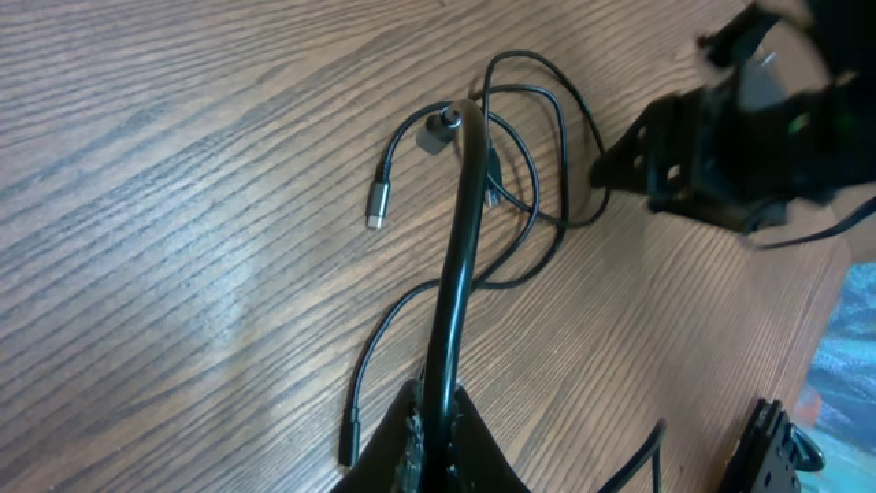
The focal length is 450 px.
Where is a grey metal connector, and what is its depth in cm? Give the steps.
Position in the image: (378, 199)
Endpoints: (374, 227), (381, 183)
Apparent size = √((381 − 374)² + (227 − 183)²) = 45 px
True size ≈ 2.8 cm
Distance = focal length × true size / apparent size = 450 × 2.8 / 45 = 28.0 cm
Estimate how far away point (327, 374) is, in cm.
24.6
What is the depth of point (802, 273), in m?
0.598
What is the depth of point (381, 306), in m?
0.269
